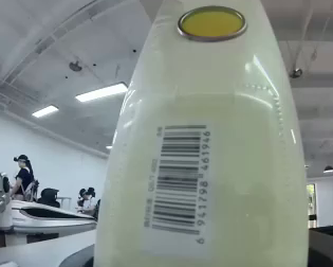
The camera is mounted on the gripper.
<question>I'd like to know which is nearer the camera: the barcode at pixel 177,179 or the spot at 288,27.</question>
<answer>The barcode at pixel 177,179</answer>
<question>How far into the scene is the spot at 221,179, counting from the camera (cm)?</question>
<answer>6.0 centimetres</answer>
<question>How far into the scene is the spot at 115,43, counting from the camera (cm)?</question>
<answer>276.1 centimetres</answer>
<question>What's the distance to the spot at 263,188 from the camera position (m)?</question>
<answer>0.054 metres</answer>
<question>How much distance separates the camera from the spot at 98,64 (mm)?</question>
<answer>3287 millimetres</answer>
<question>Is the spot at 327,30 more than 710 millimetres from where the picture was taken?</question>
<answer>Yep</answer>
